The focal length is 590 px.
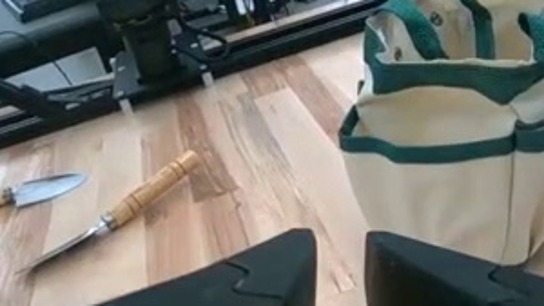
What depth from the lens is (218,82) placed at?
2.413 feet

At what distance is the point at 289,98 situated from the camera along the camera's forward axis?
0.64 metres

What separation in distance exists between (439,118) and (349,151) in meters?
0.05

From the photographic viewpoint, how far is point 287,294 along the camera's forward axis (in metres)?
0.07

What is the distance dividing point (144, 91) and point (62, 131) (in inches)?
4.41

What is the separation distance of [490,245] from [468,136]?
0.07m

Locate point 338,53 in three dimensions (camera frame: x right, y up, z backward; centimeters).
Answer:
(8.2, 12.3, -72.5)

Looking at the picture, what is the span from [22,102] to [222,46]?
25.9cm

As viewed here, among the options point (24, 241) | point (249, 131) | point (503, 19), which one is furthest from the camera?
point (249, 131)

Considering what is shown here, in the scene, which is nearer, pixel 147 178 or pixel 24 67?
pixel 147 178

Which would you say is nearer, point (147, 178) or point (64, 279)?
point (64, 279)

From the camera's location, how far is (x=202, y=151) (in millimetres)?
578

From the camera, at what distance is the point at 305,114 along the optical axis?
594mm

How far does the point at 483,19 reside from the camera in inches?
15.18

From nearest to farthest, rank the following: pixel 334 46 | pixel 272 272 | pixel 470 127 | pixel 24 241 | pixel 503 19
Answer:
pixel 272 272 < pixel 470 127 < pixel 503 19 < pixel 24 241 < pixel 334 46

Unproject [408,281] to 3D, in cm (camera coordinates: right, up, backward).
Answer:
(1.9, -1.8, -7.9)

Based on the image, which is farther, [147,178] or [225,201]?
[147,178]

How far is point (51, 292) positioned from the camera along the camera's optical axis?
0.43 meters

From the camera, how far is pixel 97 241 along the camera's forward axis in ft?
1.58

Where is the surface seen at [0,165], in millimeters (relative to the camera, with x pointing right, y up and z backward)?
(-311, -15, -679)

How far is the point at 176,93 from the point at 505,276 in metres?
0.69

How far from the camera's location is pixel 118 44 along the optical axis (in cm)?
106.0

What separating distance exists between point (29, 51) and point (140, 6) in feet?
1.31
